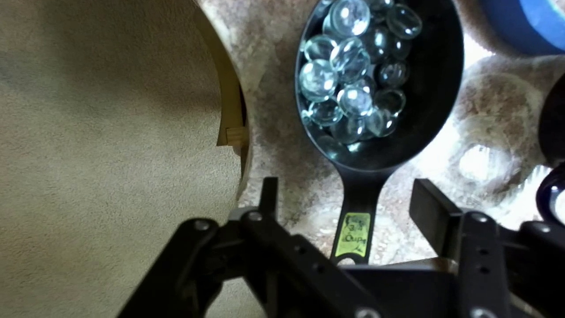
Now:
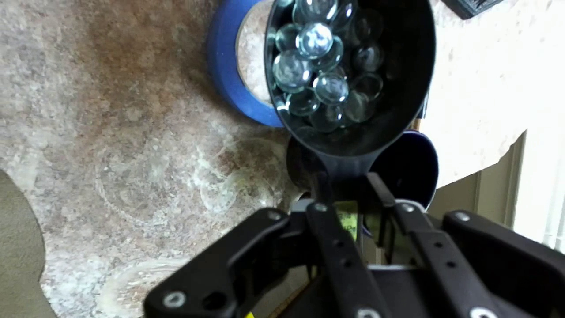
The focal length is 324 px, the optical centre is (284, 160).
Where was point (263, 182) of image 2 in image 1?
[502, 139]
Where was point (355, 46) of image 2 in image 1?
moved
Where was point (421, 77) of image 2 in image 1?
moved
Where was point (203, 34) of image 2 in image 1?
out of view
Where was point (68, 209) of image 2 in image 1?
[283, 122]
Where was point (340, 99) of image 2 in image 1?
moved
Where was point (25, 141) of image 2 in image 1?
[262, 30]
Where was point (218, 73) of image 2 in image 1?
out of view
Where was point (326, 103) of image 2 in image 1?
moved
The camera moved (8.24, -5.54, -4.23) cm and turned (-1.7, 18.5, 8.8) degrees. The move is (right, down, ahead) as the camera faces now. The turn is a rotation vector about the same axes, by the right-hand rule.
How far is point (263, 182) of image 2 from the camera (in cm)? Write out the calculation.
Match in image 1: (502, 139)
Lens distortion: small
Without the rotation = (502, 139) rotated by (1.7, -18.5, -8.8) degrees = (369, 112)
Parallax in x = 369 - 263 = 106 px
Pixels from centre = 369 - 284 = 85 px
Depth = (focal length * move right - pixels from centre * move ahead) / parallax = (324 * 8.24 - 85 * (-4.23)) / 106 = (2669.76 - (-359.55)) / 106 = 3029.31 / 106 = 28.6 cm
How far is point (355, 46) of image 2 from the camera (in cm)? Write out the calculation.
Match in image 1: it moved, so can't triangulate
Depth by eye ~ 17.1 cm
